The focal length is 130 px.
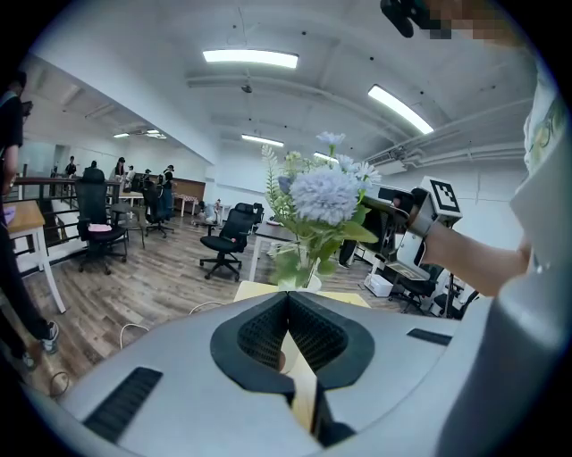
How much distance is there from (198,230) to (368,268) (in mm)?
5291

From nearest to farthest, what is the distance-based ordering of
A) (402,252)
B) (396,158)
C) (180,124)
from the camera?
(402,252)
(180,124)
(396,158)

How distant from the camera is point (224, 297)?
145.4 cm

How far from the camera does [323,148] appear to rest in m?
4.61

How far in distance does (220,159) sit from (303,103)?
418.1 centimetres

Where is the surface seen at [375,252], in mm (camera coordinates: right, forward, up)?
(156, 210, -46)

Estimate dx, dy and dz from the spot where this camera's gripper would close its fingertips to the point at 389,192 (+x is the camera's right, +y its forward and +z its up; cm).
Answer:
(14.6, 6.2, 10.4)

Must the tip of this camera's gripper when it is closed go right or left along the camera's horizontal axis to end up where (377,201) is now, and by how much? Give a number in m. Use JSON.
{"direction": "right", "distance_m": 0.131}

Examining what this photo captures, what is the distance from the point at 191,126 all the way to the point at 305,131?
346.5cm

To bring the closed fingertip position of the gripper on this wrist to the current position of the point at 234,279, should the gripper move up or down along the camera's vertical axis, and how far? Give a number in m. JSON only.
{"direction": "down", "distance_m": 0.749}

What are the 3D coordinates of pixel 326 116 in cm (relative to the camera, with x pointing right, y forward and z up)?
(107.5, 296.9, 296.3)

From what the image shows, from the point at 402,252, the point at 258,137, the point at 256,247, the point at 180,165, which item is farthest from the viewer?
the point at 180,165

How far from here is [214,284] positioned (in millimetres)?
1632

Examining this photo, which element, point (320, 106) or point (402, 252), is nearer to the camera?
point (402, 252)

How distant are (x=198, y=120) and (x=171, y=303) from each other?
4.68 m

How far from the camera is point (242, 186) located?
18.187ft

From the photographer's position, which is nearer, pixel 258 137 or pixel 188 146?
pixel 188 146

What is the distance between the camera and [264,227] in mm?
2018

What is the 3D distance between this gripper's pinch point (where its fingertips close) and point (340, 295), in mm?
716

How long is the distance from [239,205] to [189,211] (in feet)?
16.37

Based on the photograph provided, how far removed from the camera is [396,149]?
9.252ft

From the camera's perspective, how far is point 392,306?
1.84m

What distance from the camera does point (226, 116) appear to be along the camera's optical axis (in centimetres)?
353.5

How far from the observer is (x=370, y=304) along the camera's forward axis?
189.6 centimetres

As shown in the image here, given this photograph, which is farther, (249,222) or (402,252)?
(249,222)

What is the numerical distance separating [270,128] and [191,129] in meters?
2.52

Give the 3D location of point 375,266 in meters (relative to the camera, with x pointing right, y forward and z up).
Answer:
(2.106, 2.790, -0.957)
